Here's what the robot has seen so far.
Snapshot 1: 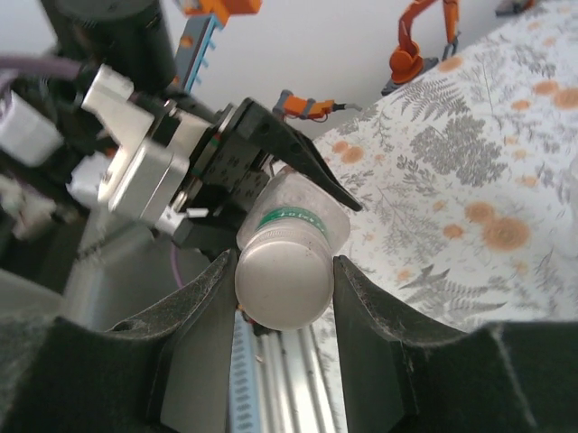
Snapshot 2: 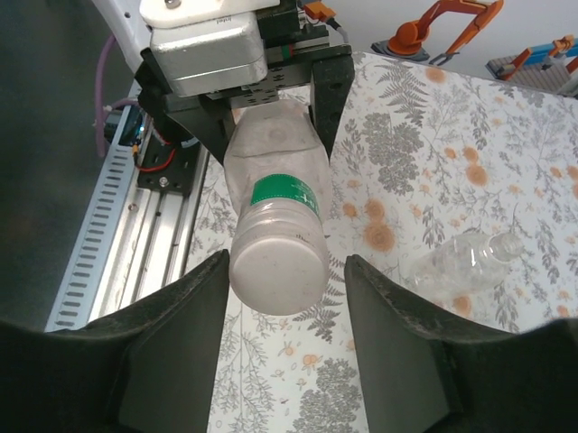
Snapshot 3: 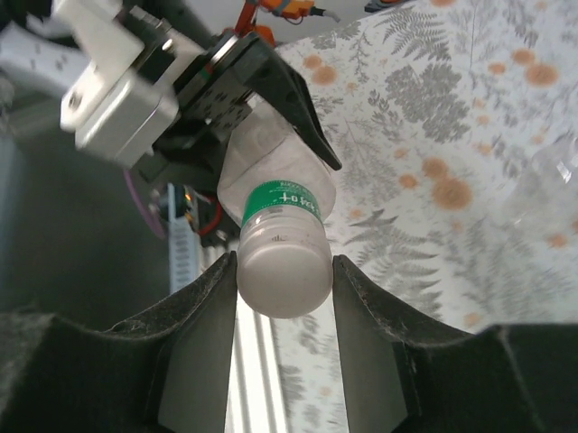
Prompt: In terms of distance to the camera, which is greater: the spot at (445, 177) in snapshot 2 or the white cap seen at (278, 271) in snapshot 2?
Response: The spot at (445, 177) in snapshot 2.

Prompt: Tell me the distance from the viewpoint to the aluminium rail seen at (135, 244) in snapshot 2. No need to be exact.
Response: ~44 cm.

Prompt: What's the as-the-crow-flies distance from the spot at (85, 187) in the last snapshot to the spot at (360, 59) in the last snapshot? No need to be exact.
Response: ~51 cm.

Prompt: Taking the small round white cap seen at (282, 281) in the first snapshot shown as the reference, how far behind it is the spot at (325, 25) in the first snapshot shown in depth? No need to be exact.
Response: ~49 cm.

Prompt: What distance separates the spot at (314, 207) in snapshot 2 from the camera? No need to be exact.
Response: ~16 cm.

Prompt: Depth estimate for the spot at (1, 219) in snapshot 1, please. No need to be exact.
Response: ~115 cm.

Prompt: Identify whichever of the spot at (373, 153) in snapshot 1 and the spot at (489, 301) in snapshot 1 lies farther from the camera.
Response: The spot at (373, 153) in snapshot 1.

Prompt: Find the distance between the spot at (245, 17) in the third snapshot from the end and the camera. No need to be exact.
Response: ~59 cm.

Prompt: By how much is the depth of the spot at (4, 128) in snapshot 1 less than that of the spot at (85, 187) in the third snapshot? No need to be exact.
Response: 26 cm.

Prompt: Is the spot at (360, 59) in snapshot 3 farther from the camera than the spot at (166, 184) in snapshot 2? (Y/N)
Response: Y.

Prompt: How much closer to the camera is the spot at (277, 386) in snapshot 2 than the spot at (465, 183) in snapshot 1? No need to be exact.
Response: 6 cm.

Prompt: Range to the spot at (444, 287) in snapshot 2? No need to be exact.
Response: ~43 cm.

